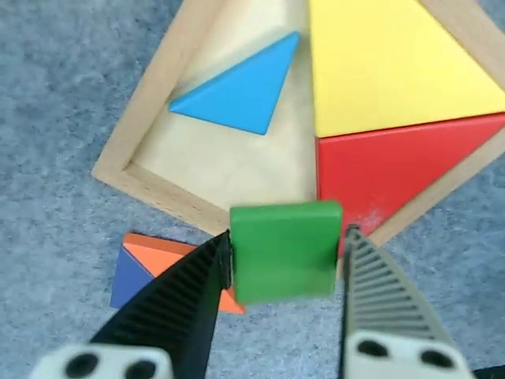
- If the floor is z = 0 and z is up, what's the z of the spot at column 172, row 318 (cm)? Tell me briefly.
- Its height is 7.0 cm.
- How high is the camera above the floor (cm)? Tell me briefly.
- It's 12.2 cm up.
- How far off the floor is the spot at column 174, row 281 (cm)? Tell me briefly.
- It's 5.6 cm up.
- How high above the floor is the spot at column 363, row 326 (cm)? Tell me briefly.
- It's 7.5 cm up.
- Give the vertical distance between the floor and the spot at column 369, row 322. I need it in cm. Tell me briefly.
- It's 7.3 cm up.
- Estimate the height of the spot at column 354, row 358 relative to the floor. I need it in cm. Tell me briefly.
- It's 8.5 cm up.
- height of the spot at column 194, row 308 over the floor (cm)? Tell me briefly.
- Its height is 6.6 cm.
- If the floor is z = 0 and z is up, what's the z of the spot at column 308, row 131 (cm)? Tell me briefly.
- Its height is 0.0 cm.
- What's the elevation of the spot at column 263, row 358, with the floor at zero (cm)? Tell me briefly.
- Its height is 0.0 cm.
